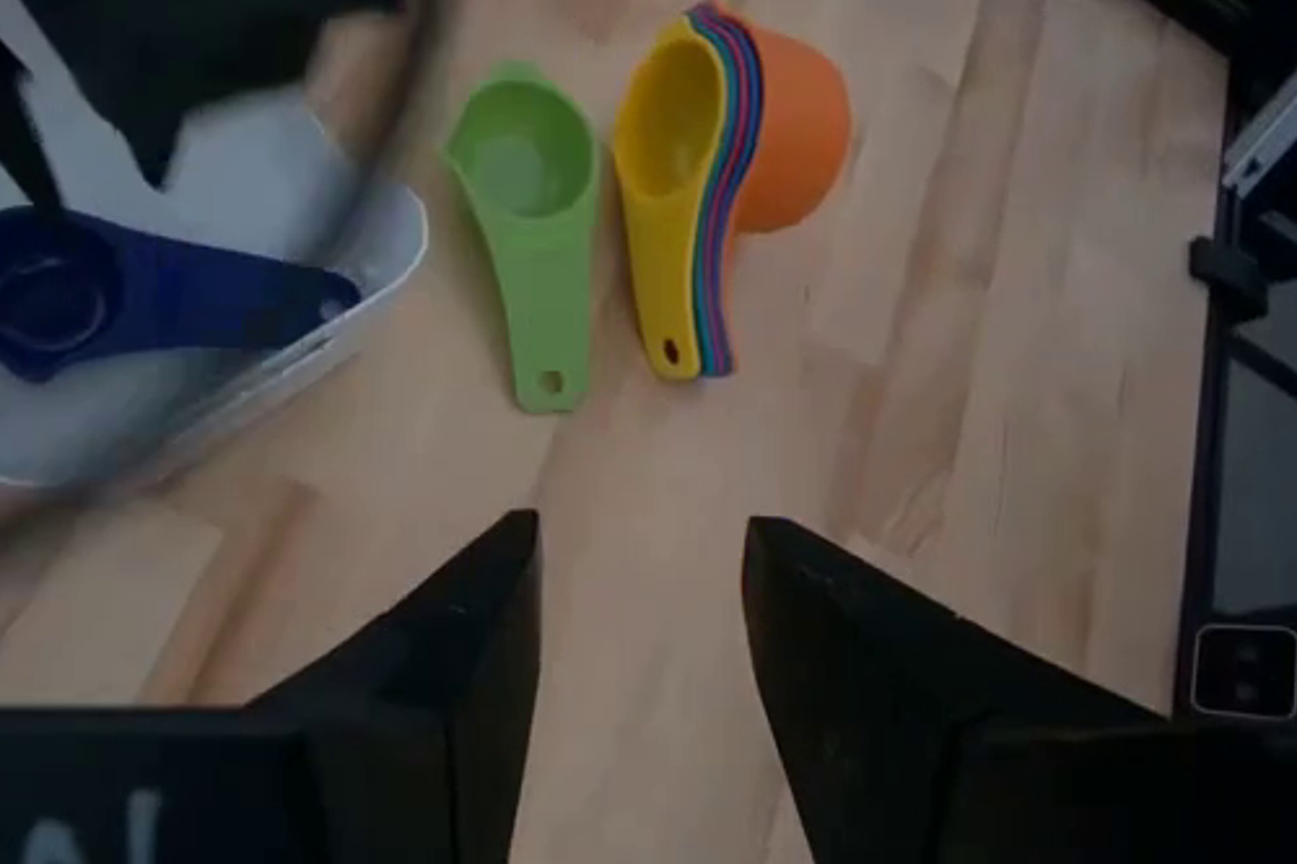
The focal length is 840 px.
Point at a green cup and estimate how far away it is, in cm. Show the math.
Position in the image: (520, 182)
Endpoints: (498, 73), (587, 387)
Size in the image = √((587 − 498)² + (387 − 73)²) = 326 px
Actual size ≈ 12.6 cm
Distance from the camera = focal length × actual size / size in the image = 840 × 12.6 / 326 = 32.5 cm
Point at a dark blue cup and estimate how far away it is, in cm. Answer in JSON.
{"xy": [84, 286], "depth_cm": 26.4}
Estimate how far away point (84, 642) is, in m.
0.26
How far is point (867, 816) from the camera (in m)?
0.07
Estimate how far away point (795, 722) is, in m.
0.09
